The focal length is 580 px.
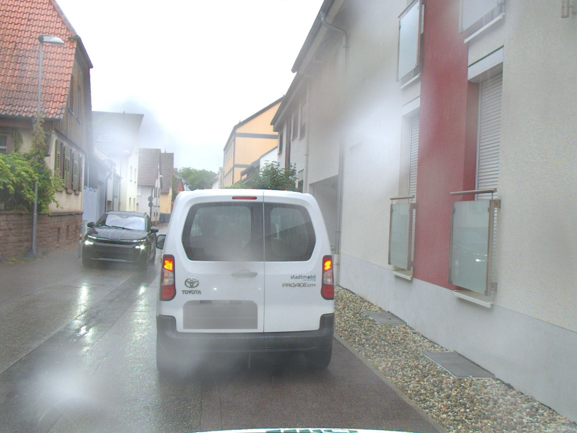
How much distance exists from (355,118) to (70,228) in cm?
1476

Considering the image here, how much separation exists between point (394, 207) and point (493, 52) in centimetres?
344

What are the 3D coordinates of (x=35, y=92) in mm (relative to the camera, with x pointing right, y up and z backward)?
(-8389, 3905, -19196)

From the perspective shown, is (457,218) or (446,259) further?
(446,259)

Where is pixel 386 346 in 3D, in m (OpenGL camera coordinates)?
(1.28, -1.62, -7.61)

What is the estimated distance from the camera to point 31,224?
57.0ft

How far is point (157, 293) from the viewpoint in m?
5.34

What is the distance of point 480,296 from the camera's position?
6405mm

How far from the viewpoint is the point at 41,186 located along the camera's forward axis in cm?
1748

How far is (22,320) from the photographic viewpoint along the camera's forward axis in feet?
27.2

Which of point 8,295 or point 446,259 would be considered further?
point 8,295

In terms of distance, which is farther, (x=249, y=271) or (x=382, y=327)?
(x=382, y=327)

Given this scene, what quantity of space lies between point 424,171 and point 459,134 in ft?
3.97

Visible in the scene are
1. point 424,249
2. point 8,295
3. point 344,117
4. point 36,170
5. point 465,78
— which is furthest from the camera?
point 36,170

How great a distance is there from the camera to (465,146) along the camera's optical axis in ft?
23.1

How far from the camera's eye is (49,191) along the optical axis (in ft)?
58.8

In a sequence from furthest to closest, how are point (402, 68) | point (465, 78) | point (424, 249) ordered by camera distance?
1. point (402, 68)
2. point (424, 249)
3. point (465, 78)

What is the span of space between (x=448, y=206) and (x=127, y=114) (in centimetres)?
5589

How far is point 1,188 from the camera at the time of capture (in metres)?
15.2

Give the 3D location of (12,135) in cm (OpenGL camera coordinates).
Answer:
(-881, 247, -1846)

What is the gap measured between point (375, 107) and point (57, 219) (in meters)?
13.2

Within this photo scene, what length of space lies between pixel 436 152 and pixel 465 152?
966 millimetres

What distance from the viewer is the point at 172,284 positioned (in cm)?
543
